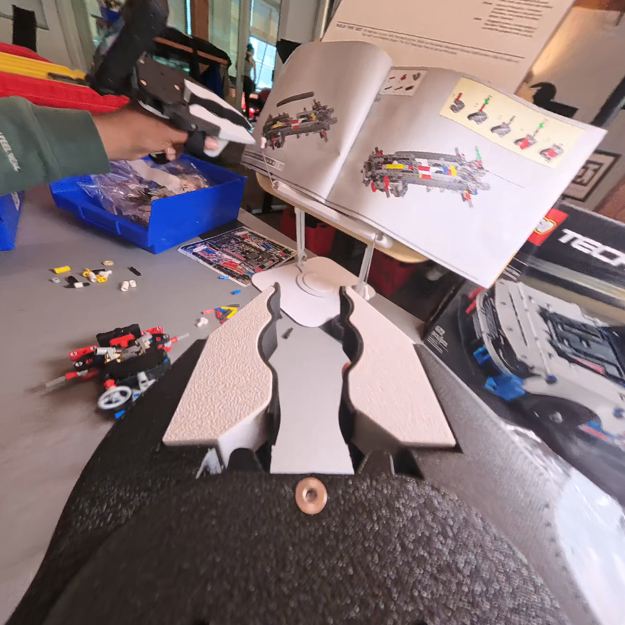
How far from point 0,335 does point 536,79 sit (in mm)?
5655

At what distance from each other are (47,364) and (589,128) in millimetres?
613

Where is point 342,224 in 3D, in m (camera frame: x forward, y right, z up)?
(0.367, 0.043, 0.124)

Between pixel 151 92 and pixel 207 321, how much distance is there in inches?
11.27

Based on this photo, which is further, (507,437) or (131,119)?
(131,119)

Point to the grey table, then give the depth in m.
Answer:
[67, 473], 0.217 m

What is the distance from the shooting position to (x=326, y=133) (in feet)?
1.234

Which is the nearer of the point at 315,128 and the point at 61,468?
the point at 61,468

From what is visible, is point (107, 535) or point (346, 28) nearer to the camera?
point (107, 535)

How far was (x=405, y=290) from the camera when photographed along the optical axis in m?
2.075

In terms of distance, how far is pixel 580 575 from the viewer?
0.718 feet

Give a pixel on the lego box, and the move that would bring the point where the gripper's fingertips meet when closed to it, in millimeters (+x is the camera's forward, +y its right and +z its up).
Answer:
[541,338], offset (173, 284, -47)

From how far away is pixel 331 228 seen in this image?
82.70 inches

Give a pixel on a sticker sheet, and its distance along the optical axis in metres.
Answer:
[236, 254], 0.549 metres

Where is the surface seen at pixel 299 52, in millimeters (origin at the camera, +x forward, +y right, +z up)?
(402, -19, 399)

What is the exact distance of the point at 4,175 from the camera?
286 millimetres

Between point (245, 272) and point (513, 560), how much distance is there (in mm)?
502

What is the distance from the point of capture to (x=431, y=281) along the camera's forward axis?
220.2 centimetres

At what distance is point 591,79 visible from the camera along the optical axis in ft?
10.362

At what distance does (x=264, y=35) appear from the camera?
4.461 m
